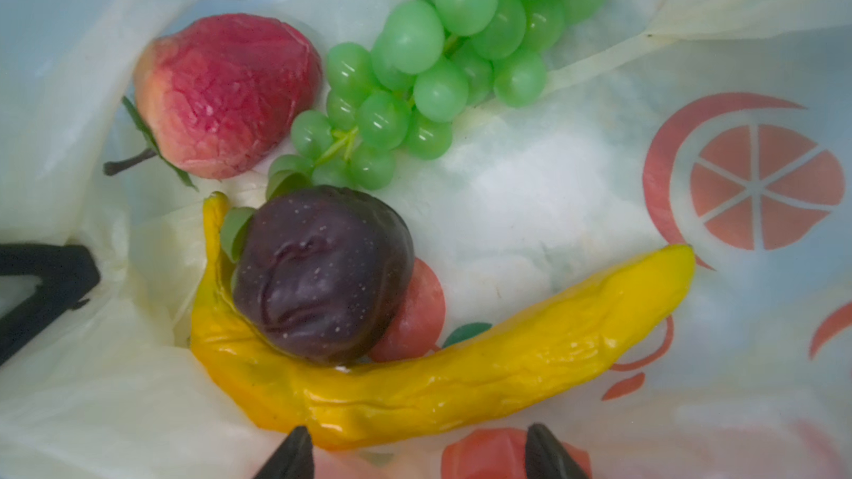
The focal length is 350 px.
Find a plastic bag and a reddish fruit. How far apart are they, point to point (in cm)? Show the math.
Plastic bag: at (734, 52), depth ~ 13.8 cm
Reddish fruit: at (228, 78), depth ~ 12.8 cm
Gap in the image plane ~ 19.3 cm
Depth gap = 13.8 - 12.8 = 1.0 cm
Total distance = sqrt(gap in the image plane**2 + depth gap**2) = sqrt(19.3**2 + 1.0**2) = 19.3 cm
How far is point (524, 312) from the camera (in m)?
0.127
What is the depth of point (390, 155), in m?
0.135
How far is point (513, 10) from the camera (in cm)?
10.6
